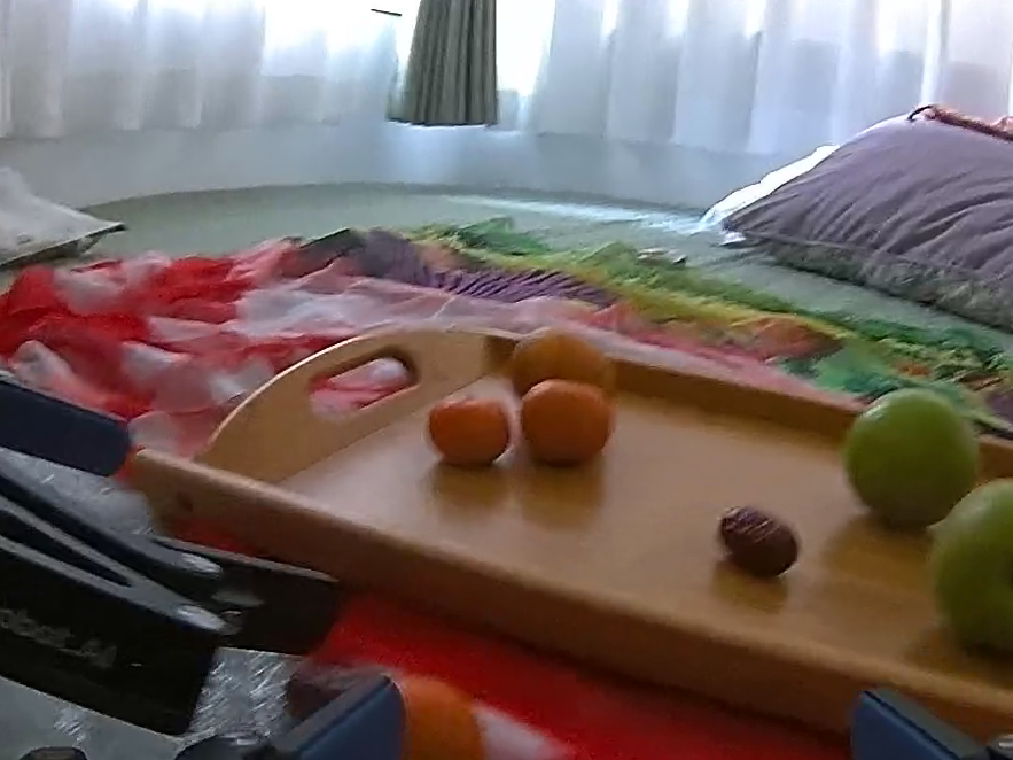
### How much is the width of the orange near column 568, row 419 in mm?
38 millimetres

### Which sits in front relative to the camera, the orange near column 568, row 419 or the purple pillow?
The orange

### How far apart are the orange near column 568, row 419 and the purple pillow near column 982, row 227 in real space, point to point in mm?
784 millimetres

